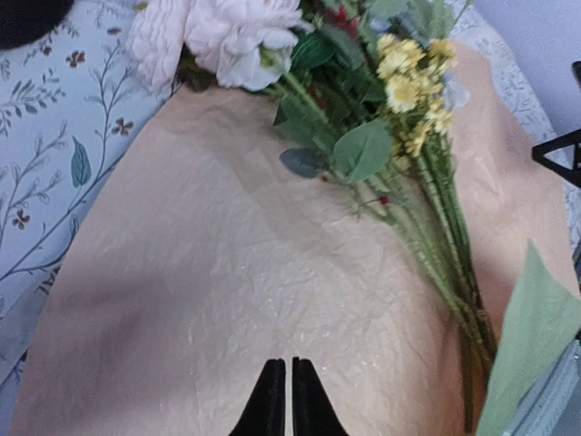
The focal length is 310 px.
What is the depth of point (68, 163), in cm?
15.4
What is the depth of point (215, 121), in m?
0.192
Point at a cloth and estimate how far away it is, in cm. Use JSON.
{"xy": [212, 263], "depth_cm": 16.7}
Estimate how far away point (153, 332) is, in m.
0.146
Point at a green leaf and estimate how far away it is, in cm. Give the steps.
Location: (364, 149)
Opposite edges: (337, 166), (391, 136)
Apparent size = √((391 - 337)² + (166 - 136)²) = 62 px
Actual size ≈ 3.4 cm
Distance from the camera = focal length × actual size / apparent size = 310 × 3.4 / 62 = 17.0 cm
